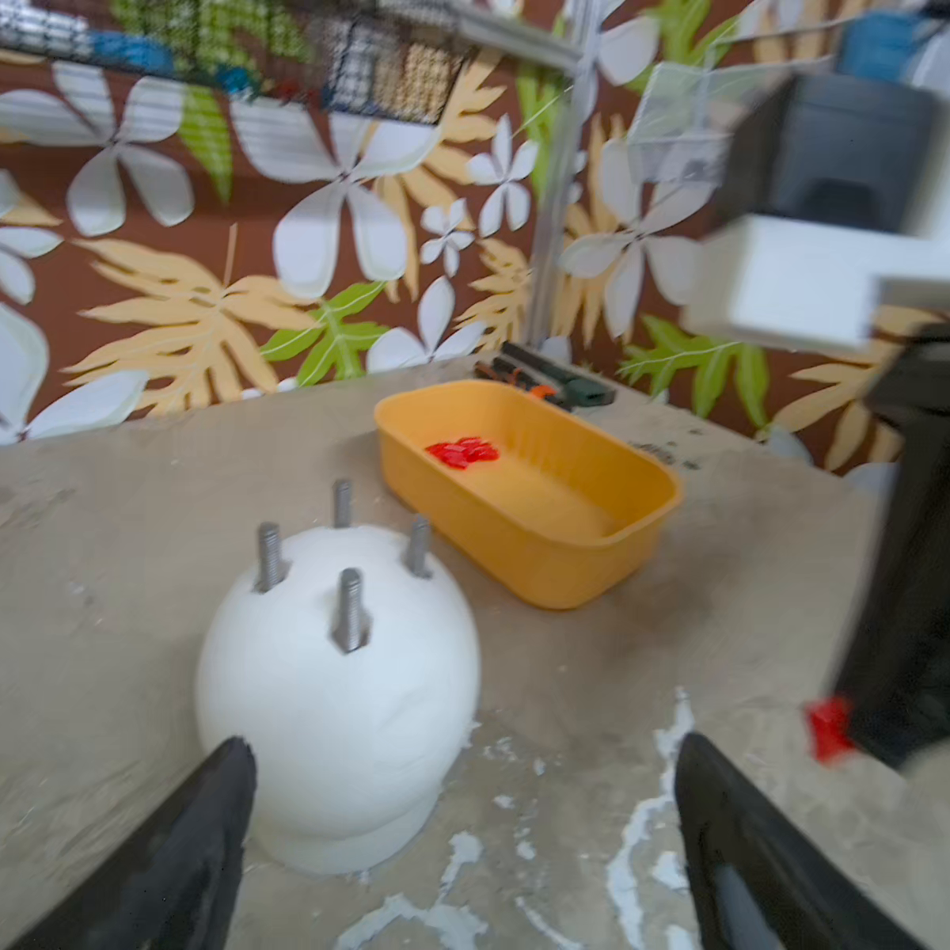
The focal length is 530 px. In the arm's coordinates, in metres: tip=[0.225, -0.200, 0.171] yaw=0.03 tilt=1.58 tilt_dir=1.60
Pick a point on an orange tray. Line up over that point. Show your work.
Orange tray: at (556, 512)
Where the gripper would land: below the image
Offset right in the image ≈ 0.097 m
Offset up in the image ≈ 0.340 m
Image right, in the arm's axes = (cos(yaw), sin(yaw)) = (cos(0.03), sin(0.03)) = (1.000, 0.030)
Image up, in the arm's axes = (-sin(yaw), cos(yaw)) = (-0.030, 1.000)
Move = offset right × image right + offset up × image up = 0.097 × (1.000, 0.030) + 0.340 × (-0.030, 1.000) = (0.087, 0.343) m
New position = tip + move = (0.225, -0.200) + (0.087, 0.343) = (0.312, 0.143) m
Distance to move = √(0.087² + 0.343²) = 0.354 m
Lined up already (within 0.02 m)? 0.354 ≥ 0.02, so no
